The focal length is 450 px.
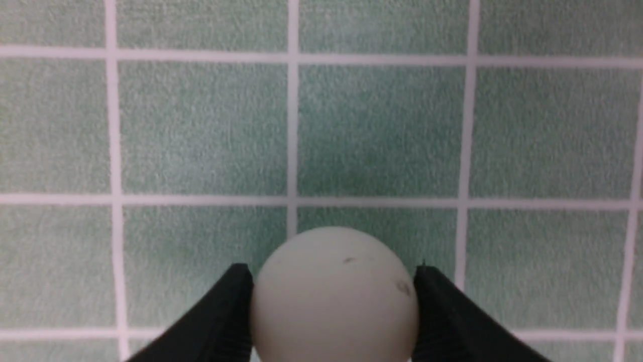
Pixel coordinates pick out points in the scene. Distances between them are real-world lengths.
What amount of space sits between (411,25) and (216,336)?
0.342 ft

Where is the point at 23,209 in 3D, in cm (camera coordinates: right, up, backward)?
(-9.5, -0.7, -14.4)

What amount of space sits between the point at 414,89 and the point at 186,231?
0.275 ft

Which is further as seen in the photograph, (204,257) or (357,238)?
(204,257)

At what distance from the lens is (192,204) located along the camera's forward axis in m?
0.143

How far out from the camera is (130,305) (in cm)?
14.7

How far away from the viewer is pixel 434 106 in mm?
139

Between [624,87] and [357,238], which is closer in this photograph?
[357,238]

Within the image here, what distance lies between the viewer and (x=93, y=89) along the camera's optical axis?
14.0 cm

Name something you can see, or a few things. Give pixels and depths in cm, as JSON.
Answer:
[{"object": "plain ball", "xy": [333, 297], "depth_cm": 9.8}]

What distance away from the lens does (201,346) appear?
7.8 cm

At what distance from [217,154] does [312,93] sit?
35 mm

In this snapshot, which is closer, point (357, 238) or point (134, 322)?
point (357, 238)

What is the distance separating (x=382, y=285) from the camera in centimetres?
10.1

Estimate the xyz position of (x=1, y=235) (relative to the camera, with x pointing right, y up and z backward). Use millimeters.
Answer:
(-103, -15, -145)

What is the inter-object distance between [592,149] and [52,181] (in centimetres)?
16.8

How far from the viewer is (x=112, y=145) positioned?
14.2cm

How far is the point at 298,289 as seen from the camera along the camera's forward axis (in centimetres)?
10.0
